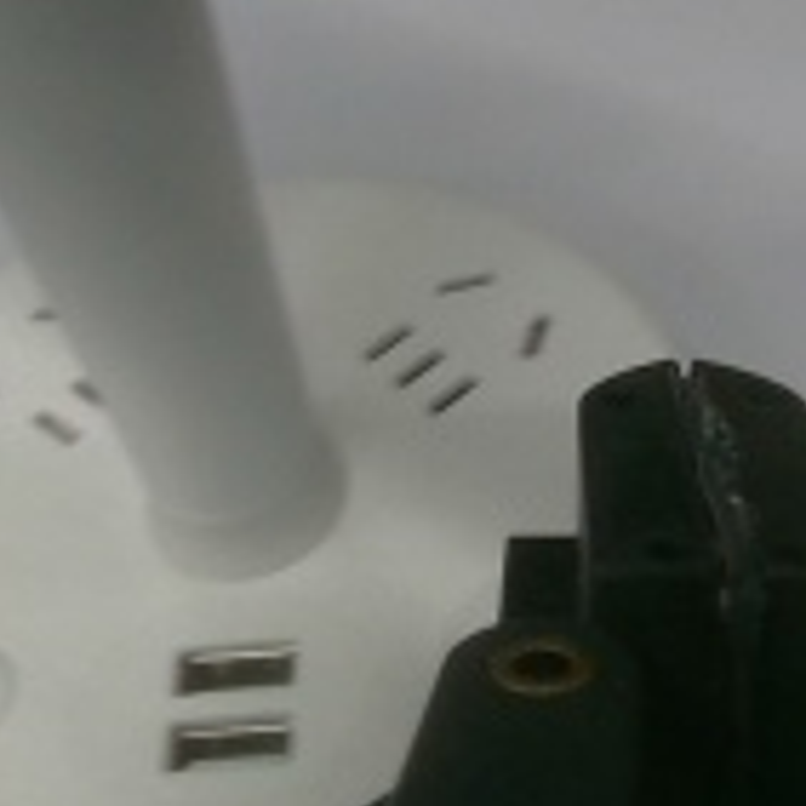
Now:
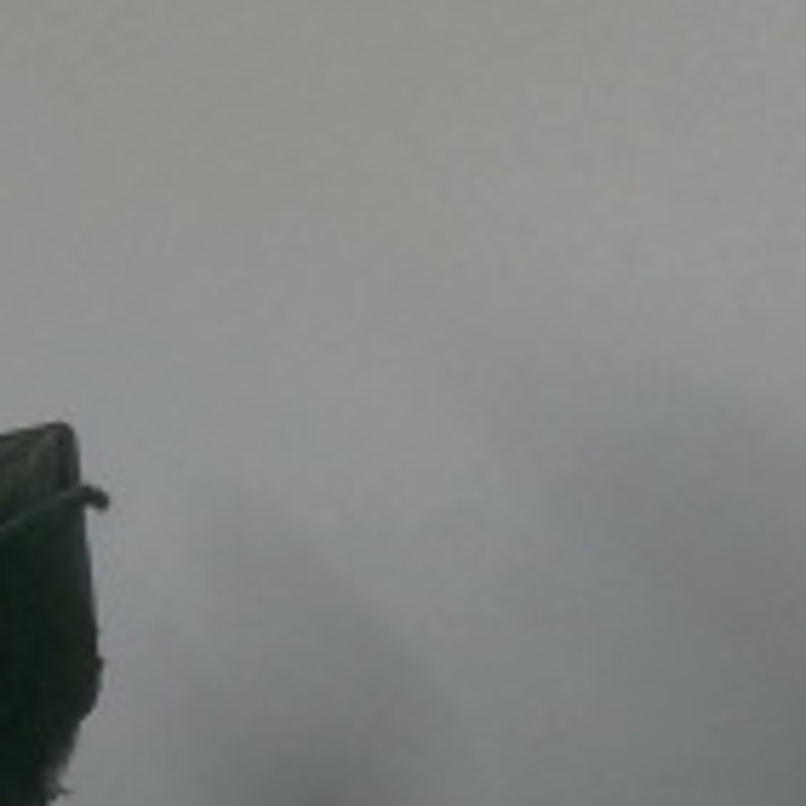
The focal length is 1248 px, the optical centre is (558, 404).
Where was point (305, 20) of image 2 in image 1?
out of view
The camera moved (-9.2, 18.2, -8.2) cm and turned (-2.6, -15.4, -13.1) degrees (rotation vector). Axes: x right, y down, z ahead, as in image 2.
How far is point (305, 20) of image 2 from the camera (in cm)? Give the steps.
Same point in image 1: out of view, so can't triangulate
Depth ≈ 20.7 cm
